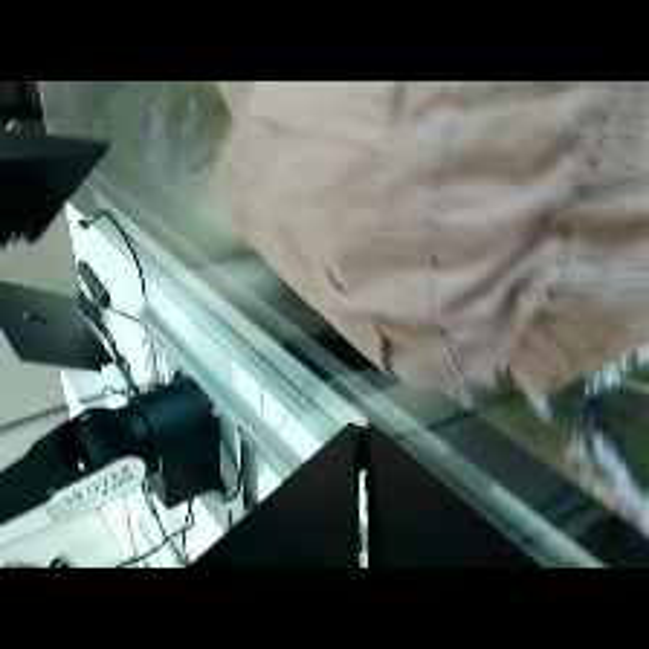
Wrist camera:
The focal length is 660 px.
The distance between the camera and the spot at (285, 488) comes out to thirteen centimetres.
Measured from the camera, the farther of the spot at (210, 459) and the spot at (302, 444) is the spot at (210, 459).
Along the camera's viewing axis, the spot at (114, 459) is sixty-five centimetres out.
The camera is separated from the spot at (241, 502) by sixty-eight centimetres.
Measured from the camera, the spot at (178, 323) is sixty-five centimetres away.
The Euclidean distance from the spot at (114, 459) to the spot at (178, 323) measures fifteen centimetres.
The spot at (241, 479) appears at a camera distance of sixty-six centimetres.
